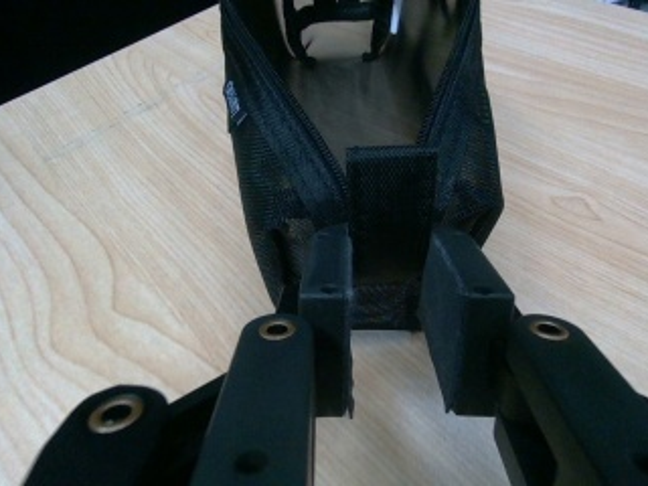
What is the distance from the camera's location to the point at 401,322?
5.71 inches

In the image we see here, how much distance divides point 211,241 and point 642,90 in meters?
0.24

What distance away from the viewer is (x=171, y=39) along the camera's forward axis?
0.32m

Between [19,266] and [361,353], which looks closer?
[361,353]

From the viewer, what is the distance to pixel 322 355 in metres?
0.08

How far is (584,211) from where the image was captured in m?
0.18

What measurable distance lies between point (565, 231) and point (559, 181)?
1.21 inches

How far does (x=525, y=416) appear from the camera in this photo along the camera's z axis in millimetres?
70

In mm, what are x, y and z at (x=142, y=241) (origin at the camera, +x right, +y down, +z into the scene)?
(-81, -1, 200)

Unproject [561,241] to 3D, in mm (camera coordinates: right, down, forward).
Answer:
(98, 0, 175)

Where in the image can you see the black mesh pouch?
[361, 152]

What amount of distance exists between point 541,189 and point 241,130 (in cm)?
14.7

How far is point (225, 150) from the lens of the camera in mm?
235

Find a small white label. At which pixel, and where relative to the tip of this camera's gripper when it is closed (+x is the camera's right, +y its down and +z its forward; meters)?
[237,104], offset (-0.035, -0.042, -0.003)

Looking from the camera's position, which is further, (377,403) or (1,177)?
(1,177)

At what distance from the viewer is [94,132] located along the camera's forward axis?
0.847 ft

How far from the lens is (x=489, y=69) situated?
0.846 ft

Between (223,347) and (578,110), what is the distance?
0.21 metres

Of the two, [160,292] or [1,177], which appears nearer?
[160,292]
